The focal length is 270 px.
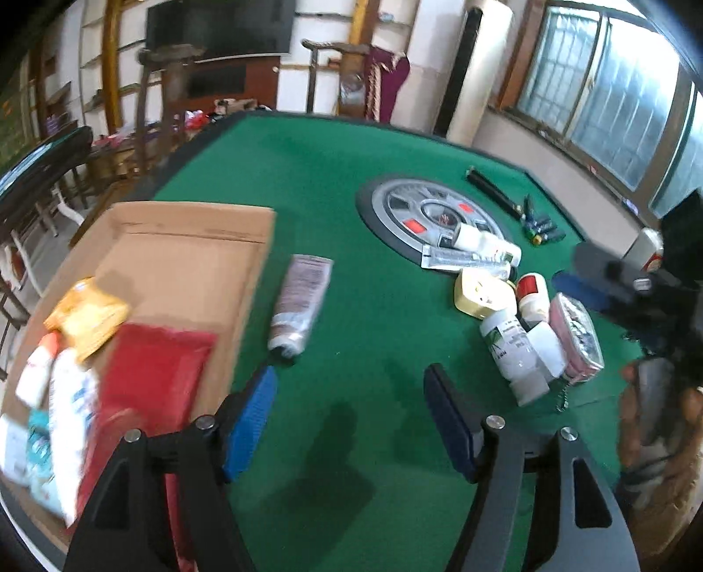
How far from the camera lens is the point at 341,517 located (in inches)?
4.59

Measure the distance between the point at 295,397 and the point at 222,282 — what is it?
115 millimetres

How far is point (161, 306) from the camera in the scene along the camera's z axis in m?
0.18

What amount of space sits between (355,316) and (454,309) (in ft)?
0.30

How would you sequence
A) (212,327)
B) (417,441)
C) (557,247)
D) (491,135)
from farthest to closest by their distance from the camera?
(491,135), (557,247), (212,327), (417,441)

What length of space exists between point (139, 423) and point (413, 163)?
1.715 ft

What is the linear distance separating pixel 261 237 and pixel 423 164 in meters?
0.36

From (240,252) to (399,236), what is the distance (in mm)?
165

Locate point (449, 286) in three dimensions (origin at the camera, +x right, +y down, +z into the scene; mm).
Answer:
(96, -9, 251)

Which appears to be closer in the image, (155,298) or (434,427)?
(434,427)

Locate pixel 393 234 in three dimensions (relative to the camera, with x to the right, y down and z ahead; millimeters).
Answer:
(47, -67, 288)

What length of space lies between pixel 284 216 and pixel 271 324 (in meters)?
0.14

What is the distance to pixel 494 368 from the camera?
19.8 centimetres

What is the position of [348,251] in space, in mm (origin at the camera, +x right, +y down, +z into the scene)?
(-2, -42, 259)

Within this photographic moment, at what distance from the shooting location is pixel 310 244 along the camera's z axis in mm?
258

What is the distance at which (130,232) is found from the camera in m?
0.22

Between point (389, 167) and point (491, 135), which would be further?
point (491, 135)

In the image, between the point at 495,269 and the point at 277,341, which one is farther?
the point at 495,269

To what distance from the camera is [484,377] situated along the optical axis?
0.629 ft

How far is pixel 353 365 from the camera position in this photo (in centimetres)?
18.4

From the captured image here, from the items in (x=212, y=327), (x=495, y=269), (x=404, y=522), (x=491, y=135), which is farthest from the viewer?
(x=491, y=135)

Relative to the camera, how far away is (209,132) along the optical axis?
1.485 feet

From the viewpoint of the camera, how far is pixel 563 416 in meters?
0.17
